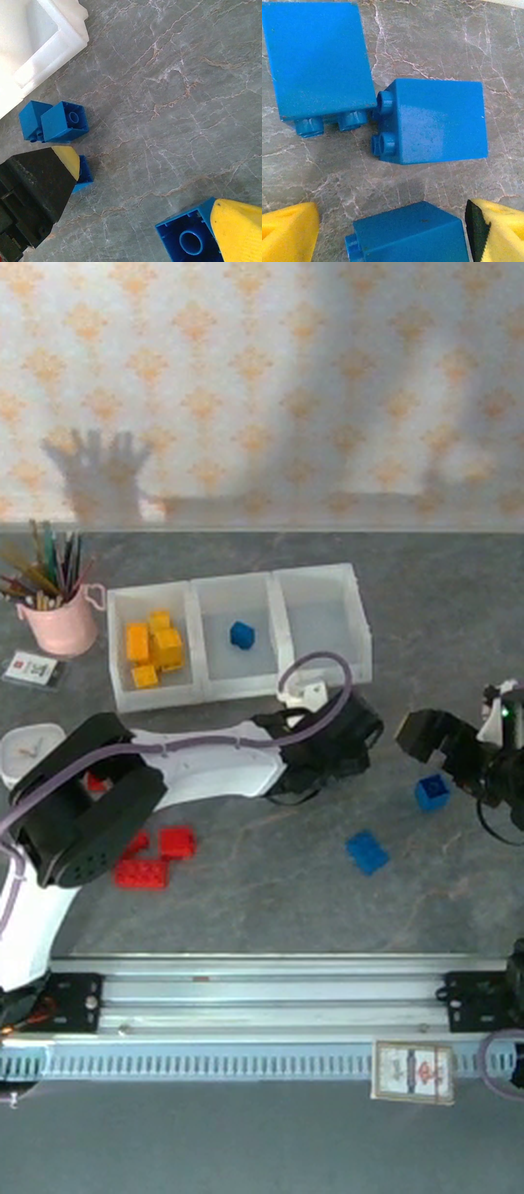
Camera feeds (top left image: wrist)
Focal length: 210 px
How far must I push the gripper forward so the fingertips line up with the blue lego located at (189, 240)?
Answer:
1.6 cm ahead.
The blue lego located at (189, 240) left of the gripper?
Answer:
No
